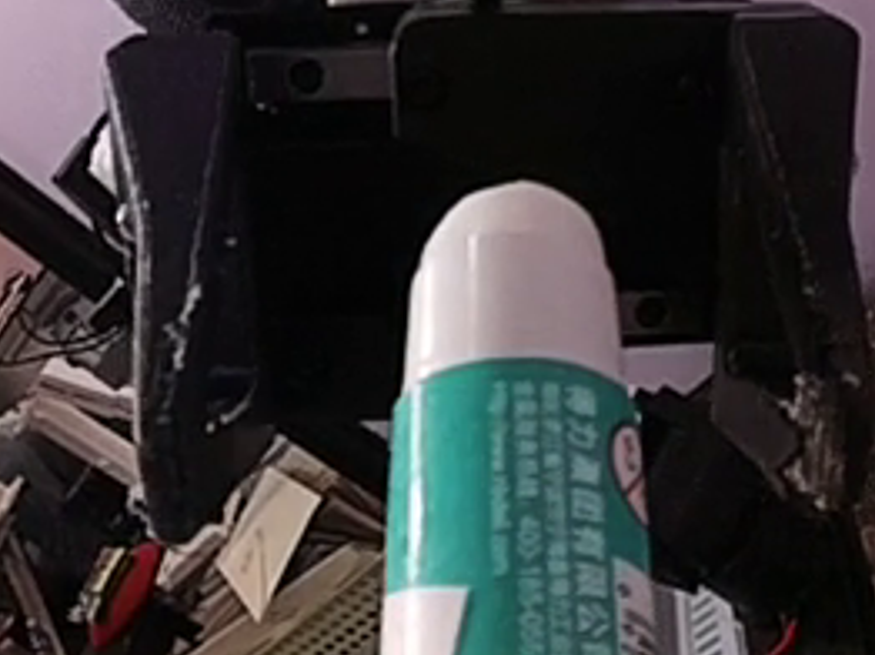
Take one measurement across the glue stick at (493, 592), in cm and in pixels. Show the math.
True span ≈ 2.1 cm
Endpoints: (389, 594), (649, 590)
Apparent span = sqrt((649 - 389)^2 + (594 - 590)^2) = 260 px
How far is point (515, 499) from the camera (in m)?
0.090
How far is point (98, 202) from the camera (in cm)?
50.4
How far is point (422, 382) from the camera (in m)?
0.103
